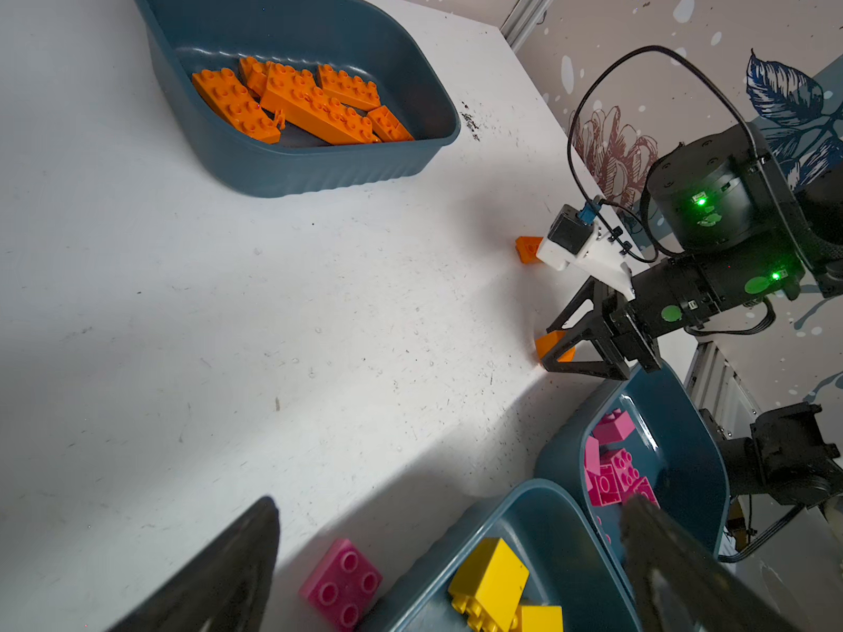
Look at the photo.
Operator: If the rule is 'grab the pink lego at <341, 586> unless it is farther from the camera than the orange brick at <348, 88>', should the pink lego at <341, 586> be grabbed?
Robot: Yes
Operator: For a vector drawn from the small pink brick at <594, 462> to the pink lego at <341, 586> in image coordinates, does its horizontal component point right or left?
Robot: Left
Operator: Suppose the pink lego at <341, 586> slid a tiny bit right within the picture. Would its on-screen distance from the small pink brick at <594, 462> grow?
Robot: No
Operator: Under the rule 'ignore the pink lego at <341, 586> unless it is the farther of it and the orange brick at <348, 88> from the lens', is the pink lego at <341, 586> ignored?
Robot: Yes
